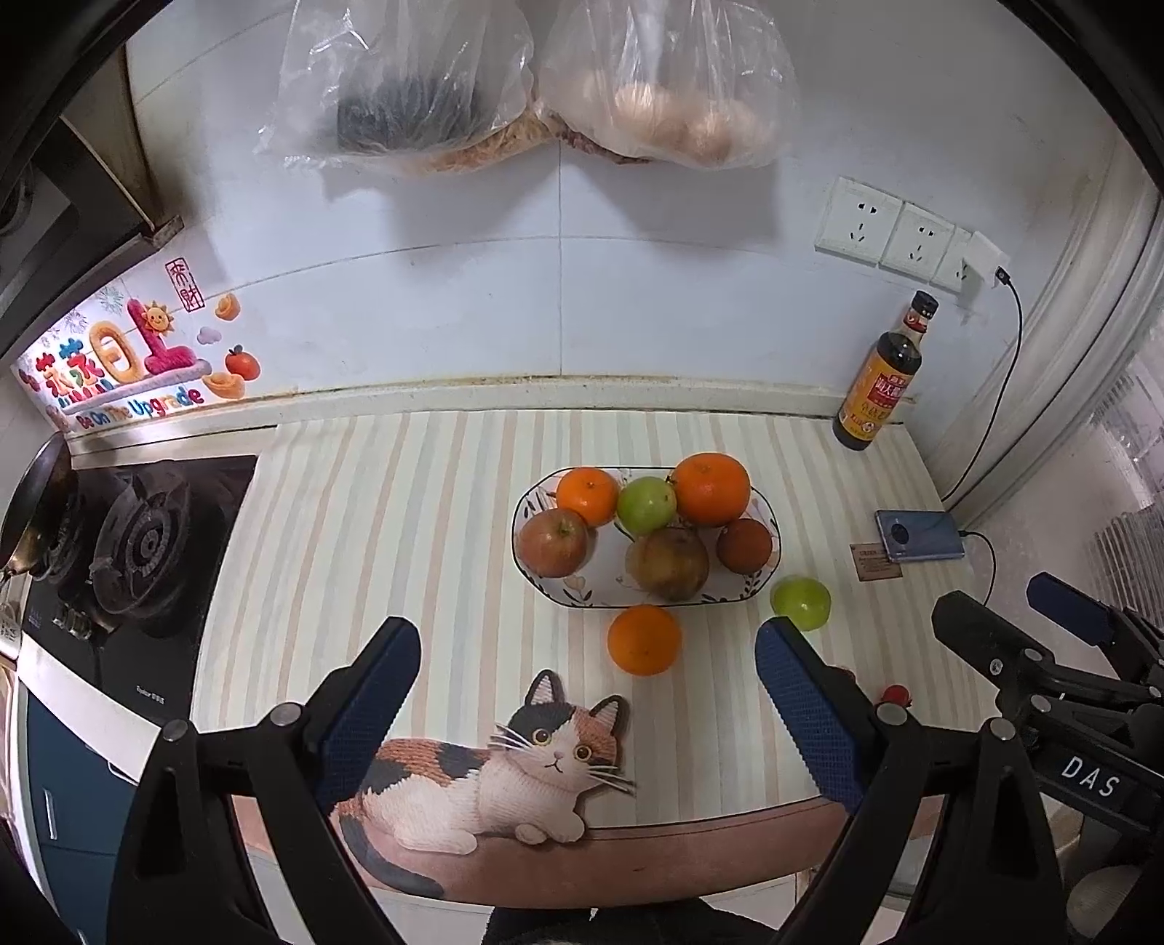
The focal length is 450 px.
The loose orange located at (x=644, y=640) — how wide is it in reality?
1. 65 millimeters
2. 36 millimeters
1. 65 millimeters
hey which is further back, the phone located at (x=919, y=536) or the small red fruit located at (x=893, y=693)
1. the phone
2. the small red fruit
1. the phone
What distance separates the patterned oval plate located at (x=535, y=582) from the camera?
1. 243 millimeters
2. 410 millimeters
2. 410 millimeters
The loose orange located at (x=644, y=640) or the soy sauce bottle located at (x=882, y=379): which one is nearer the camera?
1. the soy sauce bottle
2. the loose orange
2. the loose orange
